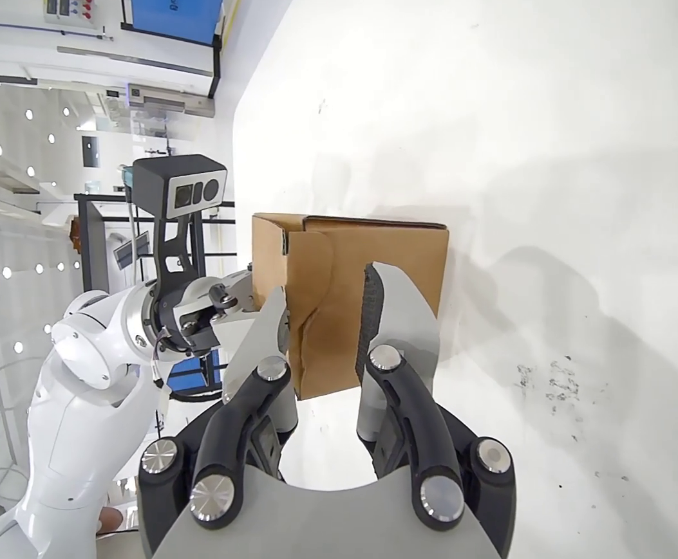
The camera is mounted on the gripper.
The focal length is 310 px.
What's the spatial distance between the point at (89, 279) and the carton at (337, 258)? Reply in plain English.
Close to 115.2cm.

How far from the camera would you say the carton at (337, 258) is? Reply in plain English.
Roughly 12.9cm from the viewpoint.

Please give distance of the point at (251, 431) from the point at (438, 6). Reply in plain English.
Roughly 20.7cm.

